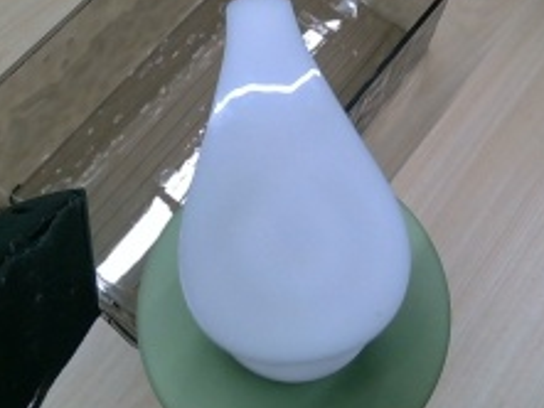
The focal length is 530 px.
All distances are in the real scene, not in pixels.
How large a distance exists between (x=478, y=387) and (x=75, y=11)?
30.3cm

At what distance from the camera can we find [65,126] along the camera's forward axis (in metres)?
0.343

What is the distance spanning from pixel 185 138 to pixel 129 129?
38 mm

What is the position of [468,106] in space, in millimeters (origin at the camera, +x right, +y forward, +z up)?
(131, 344, 65)

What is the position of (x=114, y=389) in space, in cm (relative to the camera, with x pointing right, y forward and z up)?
(-8.7, 30.7, -10.3)

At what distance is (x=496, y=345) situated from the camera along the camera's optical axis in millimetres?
300

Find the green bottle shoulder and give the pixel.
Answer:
(205, 406)

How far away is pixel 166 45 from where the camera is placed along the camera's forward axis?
0.365m

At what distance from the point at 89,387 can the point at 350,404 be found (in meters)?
0.223

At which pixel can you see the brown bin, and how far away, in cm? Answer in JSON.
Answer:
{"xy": [65, 23], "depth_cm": 28.6}

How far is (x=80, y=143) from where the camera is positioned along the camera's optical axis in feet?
1.142

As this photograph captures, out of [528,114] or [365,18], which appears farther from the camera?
[365,18]

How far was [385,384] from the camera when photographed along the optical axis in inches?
5.07

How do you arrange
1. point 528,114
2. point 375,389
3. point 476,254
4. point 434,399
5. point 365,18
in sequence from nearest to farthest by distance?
point 375,389
point 434,399
point 476,254
point 528,114
point 365,18

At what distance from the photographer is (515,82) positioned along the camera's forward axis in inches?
13.66

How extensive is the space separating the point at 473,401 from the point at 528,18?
26.0 centimetres

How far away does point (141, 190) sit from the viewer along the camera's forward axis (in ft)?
1.110

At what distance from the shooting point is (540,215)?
1.050ft

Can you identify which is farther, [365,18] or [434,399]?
[365,18]
